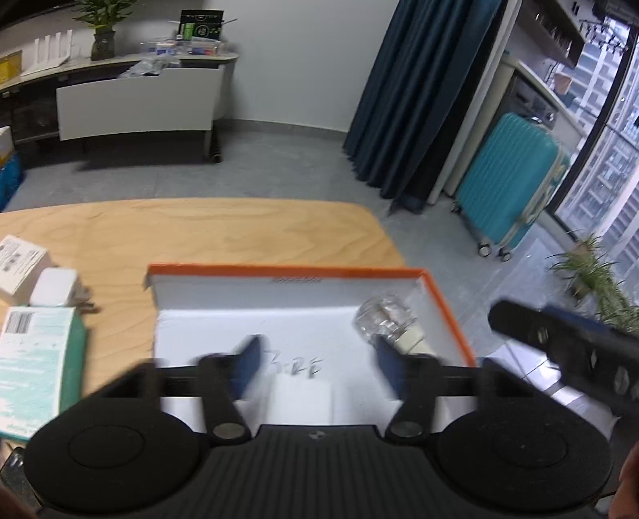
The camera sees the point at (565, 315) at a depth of 4 in.
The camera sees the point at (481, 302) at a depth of 38 in.
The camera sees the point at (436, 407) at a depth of 3 in.
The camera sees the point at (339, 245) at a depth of 13 in.
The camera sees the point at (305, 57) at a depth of 48 in.
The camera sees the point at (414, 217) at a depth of 49 in.
